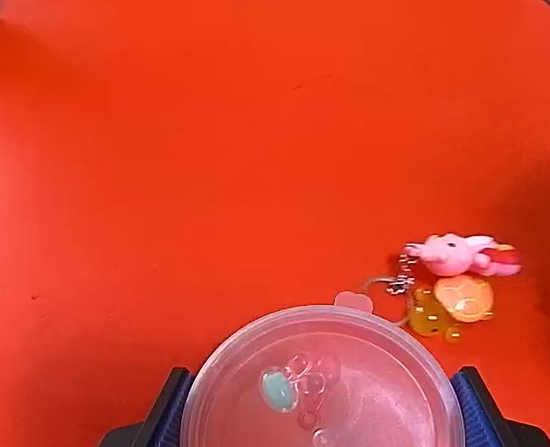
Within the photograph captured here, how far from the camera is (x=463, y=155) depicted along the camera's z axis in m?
0.27

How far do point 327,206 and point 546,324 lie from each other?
116mm

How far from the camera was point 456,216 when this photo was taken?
0.799 ft

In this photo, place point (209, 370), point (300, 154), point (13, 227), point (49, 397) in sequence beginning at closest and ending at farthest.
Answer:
1. point (209, 370)
2. point (49, 397)
3. point (13, 227)
4. point (300, 154)

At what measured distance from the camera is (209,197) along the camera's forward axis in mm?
243

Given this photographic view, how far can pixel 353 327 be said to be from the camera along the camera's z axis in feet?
0.37

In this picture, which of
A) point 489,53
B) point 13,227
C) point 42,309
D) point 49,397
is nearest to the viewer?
point 49,397

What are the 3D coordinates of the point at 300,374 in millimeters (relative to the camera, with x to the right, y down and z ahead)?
(5, 33, 110)

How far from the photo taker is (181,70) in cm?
30.9

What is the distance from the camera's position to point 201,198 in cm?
24.3

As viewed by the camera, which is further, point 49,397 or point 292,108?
point 292,108

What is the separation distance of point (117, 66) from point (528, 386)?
0.961 ft

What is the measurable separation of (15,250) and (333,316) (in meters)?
0.17

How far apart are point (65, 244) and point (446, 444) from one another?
184 mm

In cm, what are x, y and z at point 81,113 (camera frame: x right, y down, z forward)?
(-11.3, -6.5, 28.2)

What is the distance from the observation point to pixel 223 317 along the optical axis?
0.20m

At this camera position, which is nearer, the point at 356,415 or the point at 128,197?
the point at 356,415

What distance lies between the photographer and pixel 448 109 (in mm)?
301

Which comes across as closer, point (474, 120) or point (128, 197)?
point (128, 197)

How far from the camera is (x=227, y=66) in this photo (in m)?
0.31

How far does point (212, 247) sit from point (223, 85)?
12.1 cm

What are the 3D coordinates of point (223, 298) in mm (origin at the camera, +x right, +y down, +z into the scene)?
(-21, 30, 208)

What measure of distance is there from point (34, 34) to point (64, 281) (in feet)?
0.75
